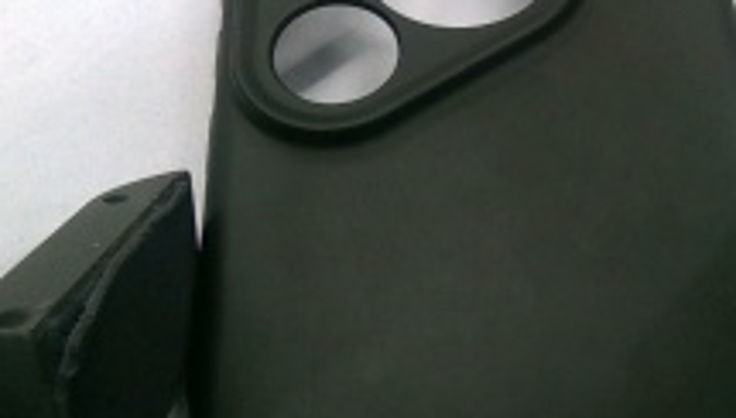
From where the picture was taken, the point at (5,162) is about 12.1 centimetres away.
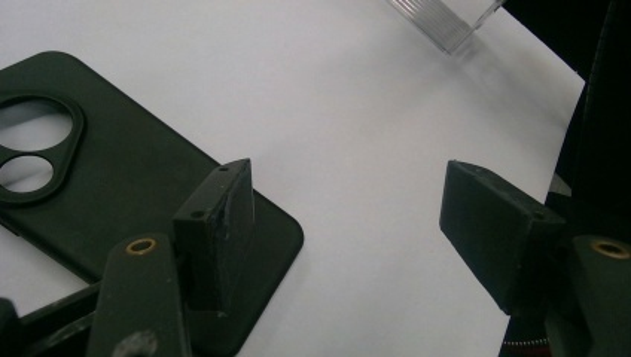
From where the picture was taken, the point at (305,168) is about 20.6 centimetres away.
